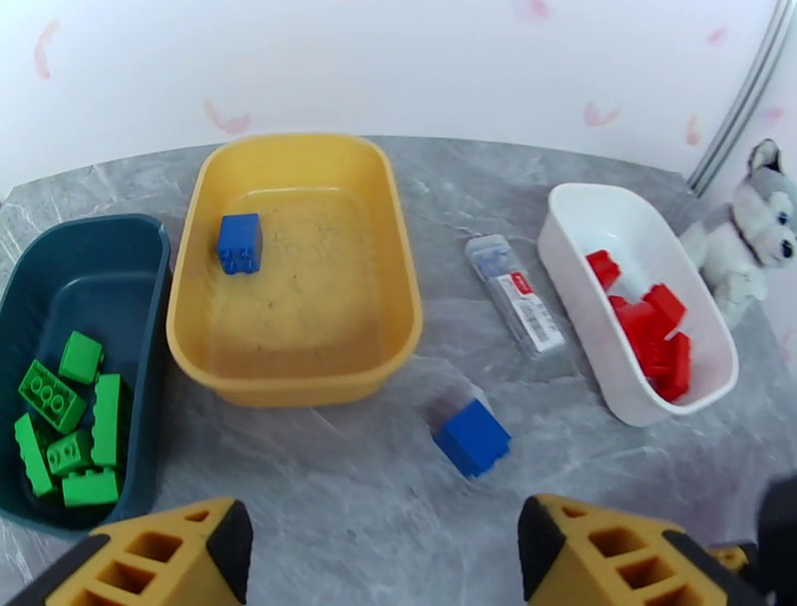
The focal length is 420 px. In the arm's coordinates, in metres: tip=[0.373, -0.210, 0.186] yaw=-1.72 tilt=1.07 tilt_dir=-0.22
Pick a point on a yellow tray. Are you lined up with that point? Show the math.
Yellow tray: at (299, 299)
Going straight down, the gripper lands at: (352, 541)
Offset right in the image ~ -0.049 m
Offset up in the image ~ 0.182 m
Image right, in the arm's axes = (cos(yaw), sin(yaw)) = (cos(-1.72), sin(-1.72)) = (-0.149, -0.989)
Image up, in the arm's axes = (-sin(yaw), cos(yaw)) = (0.989, -0.149)
Move = offset right * image right + offset up * image up = -0.049 * (-0.149, -0.989) + 0.182 * (0.989, -0.149) = (0.187, 0.021) m
Goal = tip + move = (0.373, -0.210) + (0.187, 0.021) = (0.560, -0.189) m
Distance to move = sqrt(0.187**2 + 0.021**2) = 0.188 m
Lined up (within 0.02 m)? 0.188 >= 0.02, so no
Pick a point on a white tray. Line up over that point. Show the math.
White tray: at (579, 258)
Going straight down, the gripper lands at: (352, 541)
Offset right in the image ~ 0.173 m
Offset up in the image ~ 0.201 m
Image right, in the arm's axes = (cos(yaw), sin(yaw)) = (cos(-1.72), sin(-1.72)) = (-0.149, -0.989)
Image up, in the arm's axes = (-sin(yaw), cos(yaw)) = (0.989, -0.149)
Move = offset right * image right + offset up * image up = 0.173 * (-0.149, -0.989) + 0.201 * (0.989, -0.149) = (0.173, -0.201) m
Goal = tip + move = (0.373, -0.210) + (0.173, -0.201) = (0.546, -0.411) m
Distance to move = sqrt(0.173**2 + (-0.201)**2) = 0.265 m
Already lined up (within 0.02 m)? 0.265 >= 0.02, so no
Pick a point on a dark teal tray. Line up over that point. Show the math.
Dark teal tray: at (149, 238)
Going straight down, the gripper lands at: (352, 541)
Offset right in the image ~ -0.173 m
Offset up in the image ~ 0.198 m
Image right, in the arm's axes = (cos(yaw), sin(yaw)) = (cos(-1.72), sin(-1.72)) = (-0.149, -0.989)
Image up, in the arm's axes = (-sin(yaw), cos(yaw)) = (0.989, -0.149)
Move = offset right * image right + offset up * image up = -0.173 * (-0.149, -0.989) + 0.198 * (0.989, -0.149) = (0.222, 0.142) m
Goal = tip + move = (0.373, -0.210) + (0.222, 0.142) = (0.595, -0.068) m
Distance to move = sqrt(0.222**2 + 0.142**2) = 0.264 m
Already lined up (within 0.02 m)? 0.264 >= 0.02, so no
